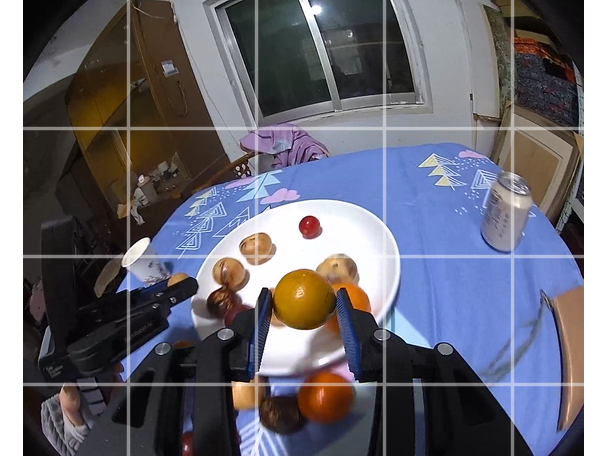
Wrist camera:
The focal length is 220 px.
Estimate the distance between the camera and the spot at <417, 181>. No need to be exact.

Around 358mm

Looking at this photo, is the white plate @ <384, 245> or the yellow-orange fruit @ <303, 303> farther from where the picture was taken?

The white plate

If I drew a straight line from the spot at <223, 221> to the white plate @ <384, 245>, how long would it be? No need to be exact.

Around 342mm

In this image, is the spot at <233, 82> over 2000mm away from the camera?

Nope

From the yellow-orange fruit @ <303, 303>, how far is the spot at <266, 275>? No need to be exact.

Around 178mm

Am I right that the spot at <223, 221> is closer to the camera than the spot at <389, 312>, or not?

Nope

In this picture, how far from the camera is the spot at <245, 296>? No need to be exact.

Around 263mm

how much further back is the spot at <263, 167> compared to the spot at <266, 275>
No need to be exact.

Around 1081mm

